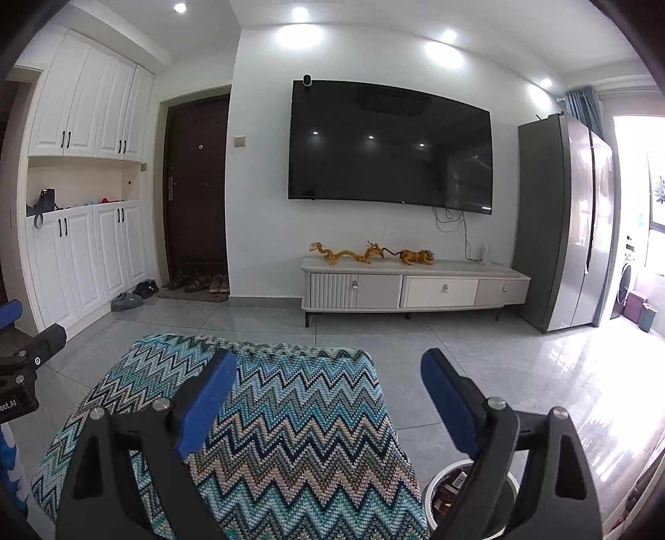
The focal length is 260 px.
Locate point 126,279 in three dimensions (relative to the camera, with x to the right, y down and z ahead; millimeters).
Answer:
(-1926, -3, 1859)

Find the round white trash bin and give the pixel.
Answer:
(432,490)

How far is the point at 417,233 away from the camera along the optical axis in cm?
178.3

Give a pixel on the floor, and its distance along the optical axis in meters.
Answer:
(478, 357), 1.289 meters

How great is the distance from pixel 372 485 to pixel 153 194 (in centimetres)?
280.1

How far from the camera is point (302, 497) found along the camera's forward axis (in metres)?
0.237

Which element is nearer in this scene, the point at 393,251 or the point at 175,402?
the point at 175,402

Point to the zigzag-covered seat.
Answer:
[291, 415]

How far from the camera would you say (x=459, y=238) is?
1.811 m

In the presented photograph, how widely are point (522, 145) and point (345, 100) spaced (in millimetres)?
1598

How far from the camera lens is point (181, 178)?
2180mm

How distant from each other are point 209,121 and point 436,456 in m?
3.045

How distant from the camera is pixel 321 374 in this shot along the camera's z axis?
1.628 ft

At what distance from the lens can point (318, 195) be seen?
5.348 feet

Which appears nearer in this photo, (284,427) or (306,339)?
(284,427)

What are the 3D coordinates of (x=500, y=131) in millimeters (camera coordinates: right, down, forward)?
(1458, -1264, 1537)

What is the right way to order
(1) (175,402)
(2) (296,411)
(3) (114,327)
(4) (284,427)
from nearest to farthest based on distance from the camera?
(1) (175,402) → (4) (284,427) → (2) (296,411) → (3) (114,327)

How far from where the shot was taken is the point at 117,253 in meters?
1.715

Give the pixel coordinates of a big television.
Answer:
(390, 145)

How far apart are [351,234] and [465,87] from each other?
1631 mm

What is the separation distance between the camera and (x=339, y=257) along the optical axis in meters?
1.732

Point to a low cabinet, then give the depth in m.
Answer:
(415,286), 1.620 m

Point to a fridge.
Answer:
(565,220)
